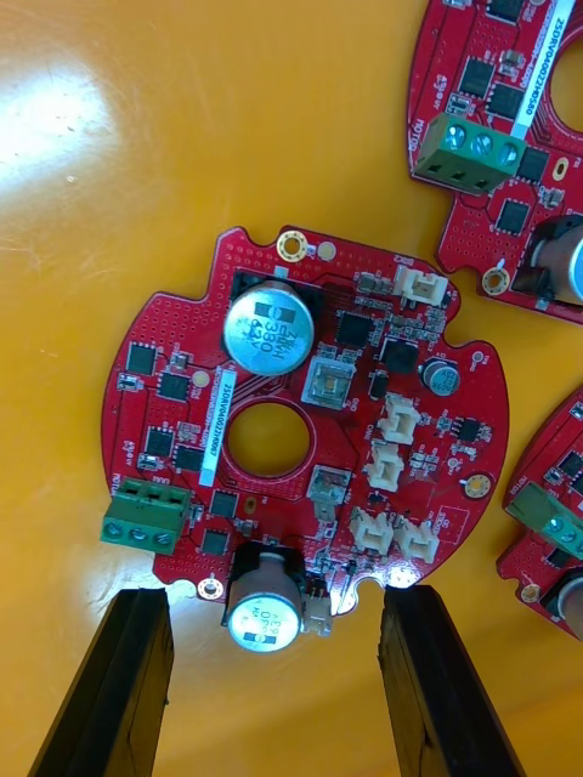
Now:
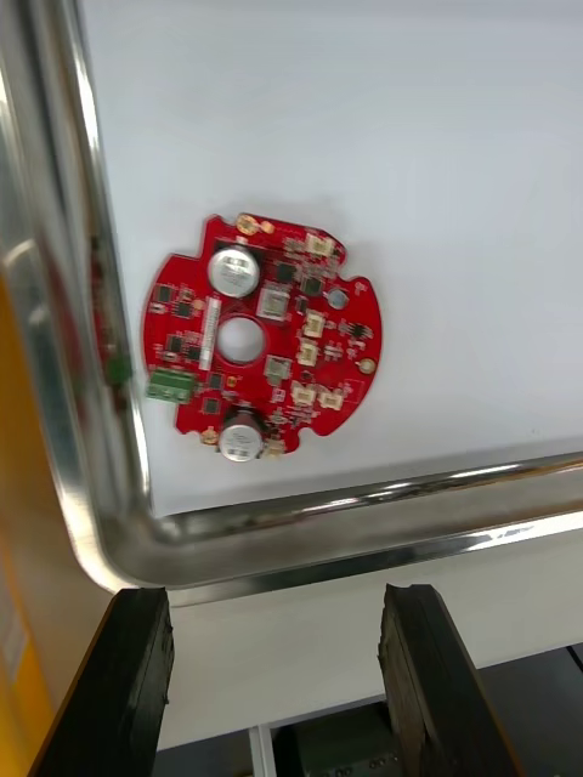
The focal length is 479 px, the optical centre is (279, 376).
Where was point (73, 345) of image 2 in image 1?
out of view
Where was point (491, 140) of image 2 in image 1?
out of view
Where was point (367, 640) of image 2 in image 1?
out of view
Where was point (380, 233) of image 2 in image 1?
out of view
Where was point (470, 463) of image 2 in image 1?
out of view
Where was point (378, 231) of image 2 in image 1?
out of view
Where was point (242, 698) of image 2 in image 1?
out of view
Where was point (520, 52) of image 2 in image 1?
out of view
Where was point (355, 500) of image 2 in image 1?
out of view
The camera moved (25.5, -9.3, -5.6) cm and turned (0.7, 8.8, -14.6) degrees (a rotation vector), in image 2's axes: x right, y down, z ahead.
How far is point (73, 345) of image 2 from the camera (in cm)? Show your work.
Match in image 1: out of view, so can't triangulate
Depth by eye: about 15.3 cm
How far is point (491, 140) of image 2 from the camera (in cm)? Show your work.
Match in image 1: out of view, so can't triangulate
Depth by eye: about 18.1 cm
